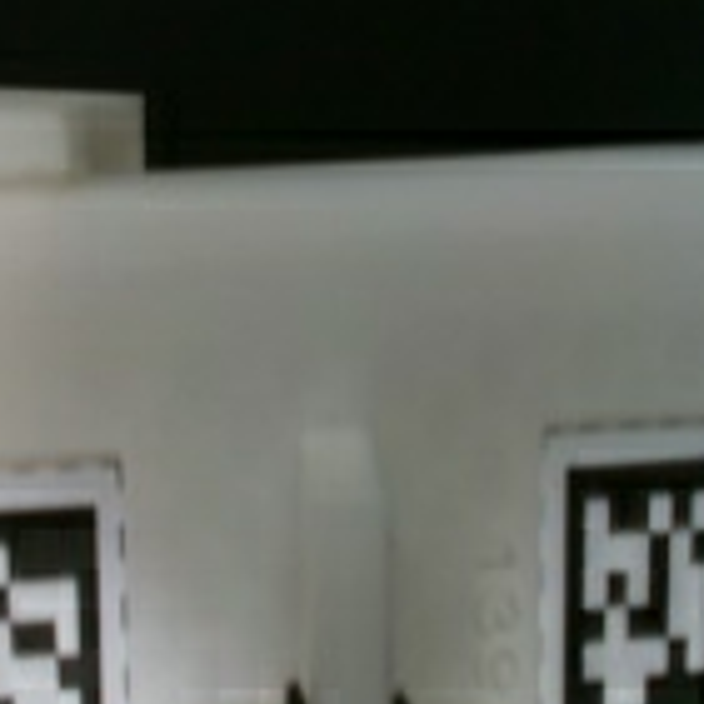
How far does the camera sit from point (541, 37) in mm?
147

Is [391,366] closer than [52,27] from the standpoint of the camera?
Yes

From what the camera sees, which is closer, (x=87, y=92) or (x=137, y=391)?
(x=137, y=391)

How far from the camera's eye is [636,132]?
151 mm

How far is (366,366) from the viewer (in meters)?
0.087

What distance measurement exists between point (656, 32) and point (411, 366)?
86 mm

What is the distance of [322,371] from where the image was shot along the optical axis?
0.086 metres

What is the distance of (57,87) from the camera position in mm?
138

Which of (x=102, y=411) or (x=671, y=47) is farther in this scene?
(x=671, y=47)

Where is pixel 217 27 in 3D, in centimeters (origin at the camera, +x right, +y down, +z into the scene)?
(-2.4, -3.3, 14.0)

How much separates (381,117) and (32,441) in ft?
0.259

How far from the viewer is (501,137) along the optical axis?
0.148 meters

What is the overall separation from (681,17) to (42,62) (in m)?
0.116

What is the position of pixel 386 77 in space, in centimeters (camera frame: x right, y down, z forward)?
(0.6, -2.8, 14.5)

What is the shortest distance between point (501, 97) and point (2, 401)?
0.096 meters

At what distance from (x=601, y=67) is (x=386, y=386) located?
0.265 feet

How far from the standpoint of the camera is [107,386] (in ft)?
0.277

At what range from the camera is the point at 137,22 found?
0.139m

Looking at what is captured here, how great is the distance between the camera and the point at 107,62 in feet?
0.455

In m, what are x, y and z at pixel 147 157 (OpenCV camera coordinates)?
(-0.037, -0.020, 0.141)
